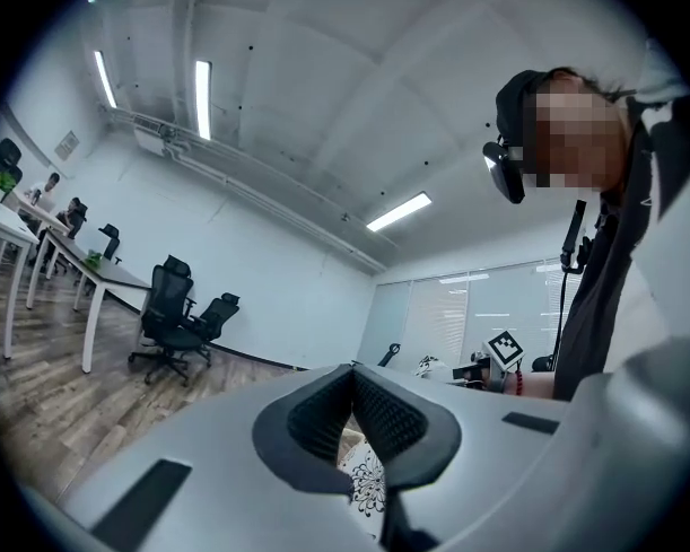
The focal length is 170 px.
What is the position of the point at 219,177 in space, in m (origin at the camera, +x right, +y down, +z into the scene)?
(-2.541, -1.997, 2.761)

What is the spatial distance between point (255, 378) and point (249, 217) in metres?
3.21

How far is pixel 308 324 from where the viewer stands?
139.77 inches

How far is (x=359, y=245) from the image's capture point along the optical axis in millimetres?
4298

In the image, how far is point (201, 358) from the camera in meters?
1.95

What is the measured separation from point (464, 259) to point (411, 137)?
2.16 metres

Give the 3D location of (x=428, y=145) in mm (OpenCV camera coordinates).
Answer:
(1328, -2133, 2195)

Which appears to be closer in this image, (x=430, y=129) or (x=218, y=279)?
(x=430, y=129)

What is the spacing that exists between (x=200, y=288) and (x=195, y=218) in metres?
1.51

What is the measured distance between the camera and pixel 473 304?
2000mm

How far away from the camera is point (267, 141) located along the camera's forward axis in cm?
284.4

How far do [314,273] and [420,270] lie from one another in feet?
7.55

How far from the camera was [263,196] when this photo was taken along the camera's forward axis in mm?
3141

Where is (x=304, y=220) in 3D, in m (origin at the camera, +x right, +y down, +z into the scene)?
(-0.849, -1.157, 3.429)

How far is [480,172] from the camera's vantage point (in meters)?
2.12

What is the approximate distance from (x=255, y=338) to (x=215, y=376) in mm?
1363

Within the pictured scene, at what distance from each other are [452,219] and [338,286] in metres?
2.89

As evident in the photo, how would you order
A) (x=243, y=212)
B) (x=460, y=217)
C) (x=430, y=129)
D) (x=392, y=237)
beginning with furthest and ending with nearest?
(x=392, y=237) > (x=243, y=212) > (x=460, y=217) > (x=430, y=129)

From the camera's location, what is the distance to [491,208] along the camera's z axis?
222.7cm

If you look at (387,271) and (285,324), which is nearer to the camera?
(285,324)

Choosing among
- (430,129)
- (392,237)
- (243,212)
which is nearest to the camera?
(430,129)

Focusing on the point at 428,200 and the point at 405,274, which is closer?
the point at 428,200

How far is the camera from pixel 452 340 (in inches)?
80.52
